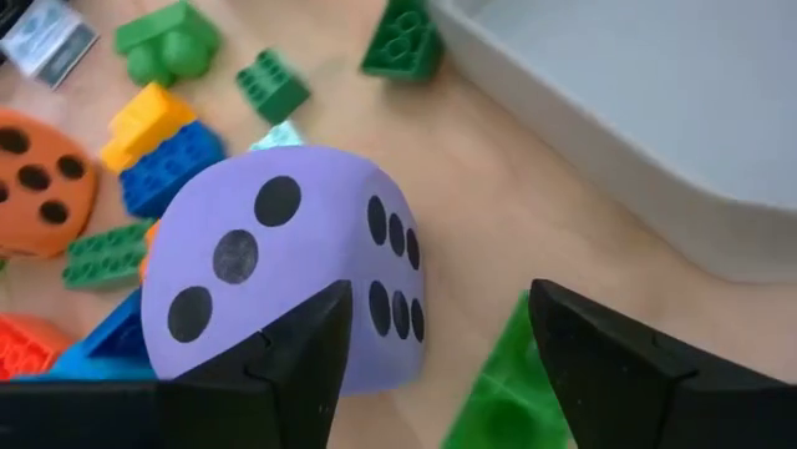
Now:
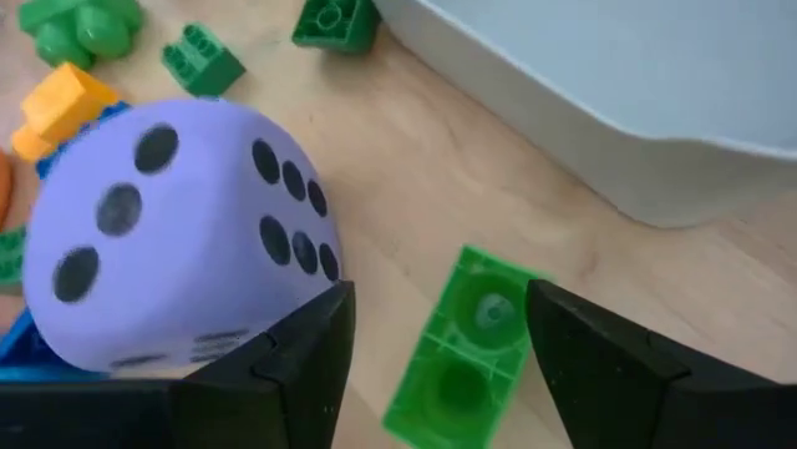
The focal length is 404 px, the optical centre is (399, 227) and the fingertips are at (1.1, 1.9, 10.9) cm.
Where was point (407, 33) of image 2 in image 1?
[475, 70]
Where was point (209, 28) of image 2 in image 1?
[281, 53]
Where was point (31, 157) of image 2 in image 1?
[116, 168]
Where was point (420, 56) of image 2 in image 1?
[485, 91]
